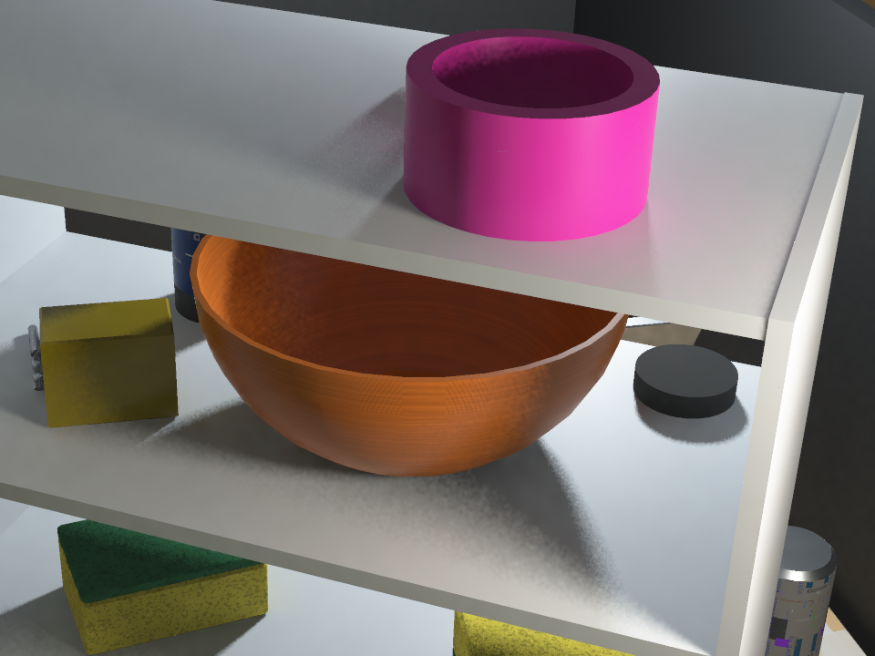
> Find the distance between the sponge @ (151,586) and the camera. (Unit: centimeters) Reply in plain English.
It's roughly 81.4 cm from the lens.
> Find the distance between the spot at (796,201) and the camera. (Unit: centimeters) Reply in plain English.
The spot at (796,201) sits about 62.3 cm away.
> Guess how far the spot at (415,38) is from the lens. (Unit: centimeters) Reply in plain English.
Maybe 77.1 cm.
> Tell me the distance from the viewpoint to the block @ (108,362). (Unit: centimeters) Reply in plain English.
Close to 72.4 cm.
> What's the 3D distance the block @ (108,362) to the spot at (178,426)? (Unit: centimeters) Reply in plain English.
Around 4.5 cm, point to point.
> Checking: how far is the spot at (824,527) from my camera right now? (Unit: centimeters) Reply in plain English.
Close to 114.6 cm.
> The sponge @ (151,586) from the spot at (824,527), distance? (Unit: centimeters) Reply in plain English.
roughly 53.7 cm
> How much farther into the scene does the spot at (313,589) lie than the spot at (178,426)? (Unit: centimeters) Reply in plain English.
It's 13.5 cm deeper.
